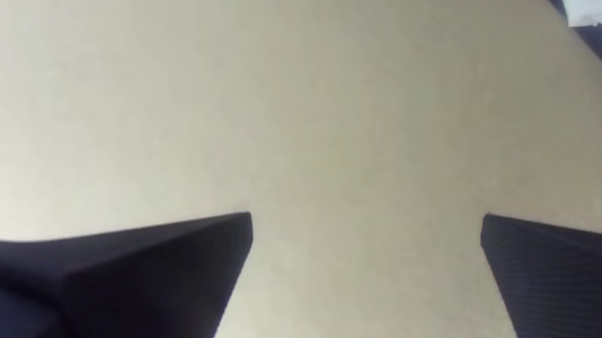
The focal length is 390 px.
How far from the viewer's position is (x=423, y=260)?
0.350 meters

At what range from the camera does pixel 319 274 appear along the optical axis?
1.064ft

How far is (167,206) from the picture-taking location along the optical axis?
0.304 metres

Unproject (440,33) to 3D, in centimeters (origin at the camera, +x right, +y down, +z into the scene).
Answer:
(15.9, -15.7, 41.0)

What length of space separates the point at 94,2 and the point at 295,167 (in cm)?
25.2

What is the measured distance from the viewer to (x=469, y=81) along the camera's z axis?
407mm

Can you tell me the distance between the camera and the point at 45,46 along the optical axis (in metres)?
0.295

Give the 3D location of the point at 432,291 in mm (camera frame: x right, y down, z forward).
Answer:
(122, 121, 347)

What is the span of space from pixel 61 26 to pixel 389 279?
15.26 inches

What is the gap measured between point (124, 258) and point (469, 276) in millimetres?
373

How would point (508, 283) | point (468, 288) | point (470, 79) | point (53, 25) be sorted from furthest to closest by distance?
point (470, 79) > point (468, 288) > point (53, 25) > point (508, 283)

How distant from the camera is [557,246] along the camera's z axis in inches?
2.57

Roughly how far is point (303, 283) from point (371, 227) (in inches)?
3.13

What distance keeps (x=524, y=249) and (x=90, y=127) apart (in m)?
0.324

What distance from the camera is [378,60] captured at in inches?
14.94

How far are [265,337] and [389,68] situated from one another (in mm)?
284

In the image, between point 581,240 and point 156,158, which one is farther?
point 156,158

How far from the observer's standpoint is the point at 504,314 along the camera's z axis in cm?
36.3

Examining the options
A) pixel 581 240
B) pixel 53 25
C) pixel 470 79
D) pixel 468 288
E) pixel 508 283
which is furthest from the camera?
pixel 470 79

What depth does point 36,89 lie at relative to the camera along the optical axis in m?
0.288

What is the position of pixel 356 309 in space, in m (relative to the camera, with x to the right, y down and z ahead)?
(0.046, 0.125, 0.326)

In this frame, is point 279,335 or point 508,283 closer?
point 508,283

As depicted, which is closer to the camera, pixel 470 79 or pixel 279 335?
pixel 279 335
